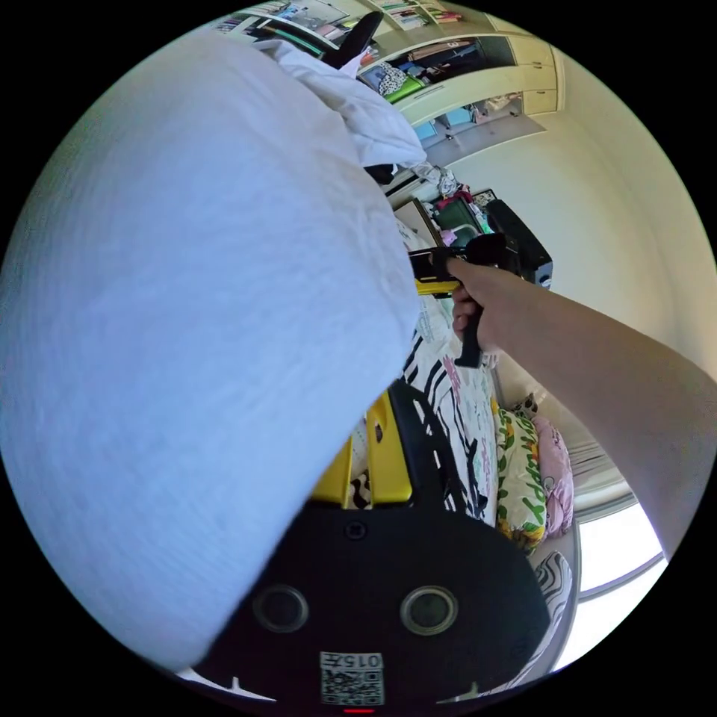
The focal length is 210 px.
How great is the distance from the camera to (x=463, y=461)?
0.428 metres

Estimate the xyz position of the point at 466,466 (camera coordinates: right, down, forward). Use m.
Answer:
(0.254, 0.245, 0.439)

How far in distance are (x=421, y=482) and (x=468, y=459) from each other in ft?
1.707

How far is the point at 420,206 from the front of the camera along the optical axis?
1355 millimetres

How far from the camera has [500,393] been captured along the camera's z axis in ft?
5.266

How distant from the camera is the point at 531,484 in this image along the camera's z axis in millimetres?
776

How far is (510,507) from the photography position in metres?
0.702

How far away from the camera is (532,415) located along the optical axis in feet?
4.467

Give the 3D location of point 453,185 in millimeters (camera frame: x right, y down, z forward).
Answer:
(740, -1438, 1218)

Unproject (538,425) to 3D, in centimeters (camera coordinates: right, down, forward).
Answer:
(132.5, 45.0, 120.9)

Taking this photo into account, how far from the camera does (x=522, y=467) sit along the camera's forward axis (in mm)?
866

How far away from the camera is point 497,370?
1646 millimetres

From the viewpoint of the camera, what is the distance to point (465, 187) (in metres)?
1.238

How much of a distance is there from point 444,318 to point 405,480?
0.627 meters
